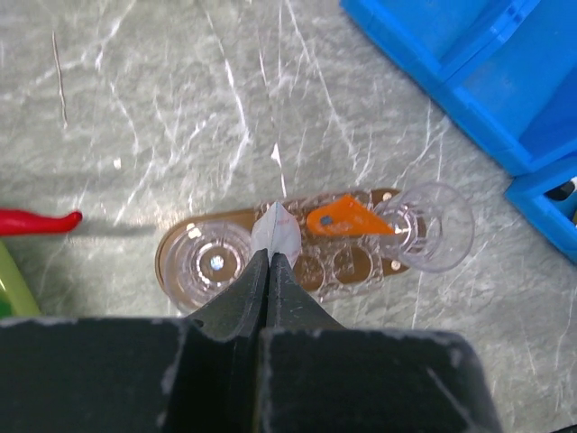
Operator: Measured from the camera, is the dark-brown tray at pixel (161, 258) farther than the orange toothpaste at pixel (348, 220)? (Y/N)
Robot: Y
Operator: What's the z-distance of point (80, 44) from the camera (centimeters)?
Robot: 38.6 cm
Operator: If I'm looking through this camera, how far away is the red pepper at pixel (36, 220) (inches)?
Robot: 10.2 in
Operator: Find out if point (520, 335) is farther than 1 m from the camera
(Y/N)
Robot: N
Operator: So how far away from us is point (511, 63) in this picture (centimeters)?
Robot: 47.6 cm
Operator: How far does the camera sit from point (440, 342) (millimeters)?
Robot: 33 mm
